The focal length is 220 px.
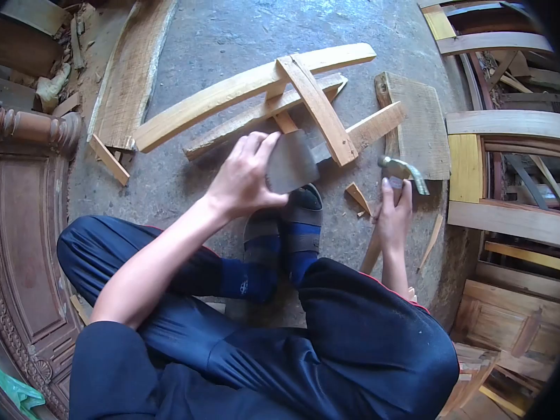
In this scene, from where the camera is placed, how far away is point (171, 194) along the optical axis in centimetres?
51.7

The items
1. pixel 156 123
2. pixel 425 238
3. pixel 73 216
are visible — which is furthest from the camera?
pixel 425 238

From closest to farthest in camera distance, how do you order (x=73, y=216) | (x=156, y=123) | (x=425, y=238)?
(x=156, y=123) < (x=73, y=216) < (x=425, y=238)

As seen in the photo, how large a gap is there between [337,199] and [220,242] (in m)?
0.34

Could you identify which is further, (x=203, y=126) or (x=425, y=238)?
(x=425, y=238)

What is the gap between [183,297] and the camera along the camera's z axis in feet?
1.18

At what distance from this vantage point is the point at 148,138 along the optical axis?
10.84 inches

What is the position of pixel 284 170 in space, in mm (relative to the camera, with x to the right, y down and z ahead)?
(7, -67, 357)

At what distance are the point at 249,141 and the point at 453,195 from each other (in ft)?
2.63

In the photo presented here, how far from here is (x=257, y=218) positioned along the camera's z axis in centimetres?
54.3

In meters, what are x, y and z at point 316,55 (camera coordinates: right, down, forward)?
(0.072, -0.287, 0.321)

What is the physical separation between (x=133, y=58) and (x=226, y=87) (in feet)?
1.60

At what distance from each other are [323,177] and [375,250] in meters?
0.25

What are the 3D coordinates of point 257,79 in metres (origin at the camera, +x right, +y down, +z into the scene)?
(-0.034, -0.213, 0.304)

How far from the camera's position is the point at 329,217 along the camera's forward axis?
59.0 cm

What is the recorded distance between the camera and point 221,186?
0.31 m

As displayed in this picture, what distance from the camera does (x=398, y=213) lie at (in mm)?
343

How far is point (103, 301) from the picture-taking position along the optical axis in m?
0.19

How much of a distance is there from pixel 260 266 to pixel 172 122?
352 millimetres

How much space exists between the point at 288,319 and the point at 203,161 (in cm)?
49.9

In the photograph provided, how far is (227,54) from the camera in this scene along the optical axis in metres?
0.51

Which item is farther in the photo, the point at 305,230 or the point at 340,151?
the point at 305,230
